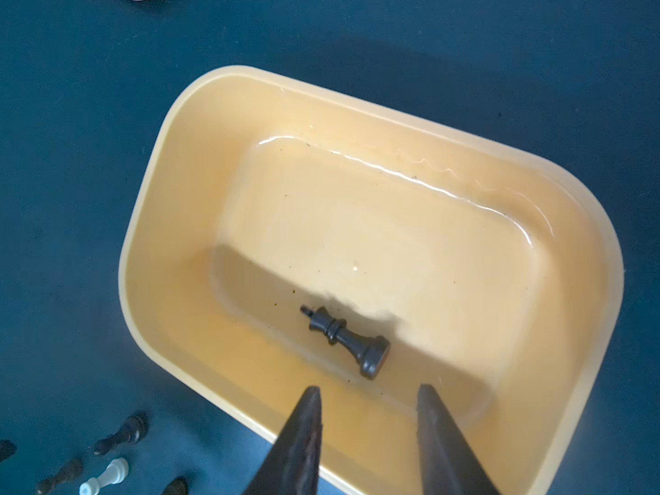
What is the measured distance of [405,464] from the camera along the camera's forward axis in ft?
0.545

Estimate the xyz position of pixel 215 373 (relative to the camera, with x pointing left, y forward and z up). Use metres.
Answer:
(0.065, 0.187, -0.068)

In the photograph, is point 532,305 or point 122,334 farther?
point 122,334

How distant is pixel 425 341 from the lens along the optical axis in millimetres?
198

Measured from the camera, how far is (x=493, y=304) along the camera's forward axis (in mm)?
184

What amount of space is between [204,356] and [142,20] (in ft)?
0.967

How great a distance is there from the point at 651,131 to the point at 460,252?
0.126 metres

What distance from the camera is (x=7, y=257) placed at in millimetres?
349

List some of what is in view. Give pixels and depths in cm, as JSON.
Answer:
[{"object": "storage box", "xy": [144, 230], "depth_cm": 19.9}]

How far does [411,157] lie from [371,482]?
0.161 meters

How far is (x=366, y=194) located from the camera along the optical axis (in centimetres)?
21.4

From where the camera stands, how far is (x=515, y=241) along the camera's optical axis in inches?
7.08

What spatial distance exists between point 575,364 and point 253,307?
0.653 ft

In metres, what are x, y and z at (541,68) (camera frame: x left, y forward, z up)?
(-0.135, 0.178, 0.107)

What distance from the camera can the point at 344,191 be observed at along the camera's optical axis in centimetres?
22.0

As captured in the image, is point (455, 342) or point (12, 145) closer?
point (455, 342)

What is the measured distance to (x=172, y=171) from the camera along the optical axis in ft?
0.656

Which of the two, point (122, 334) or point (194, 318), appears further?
point (122, 334)
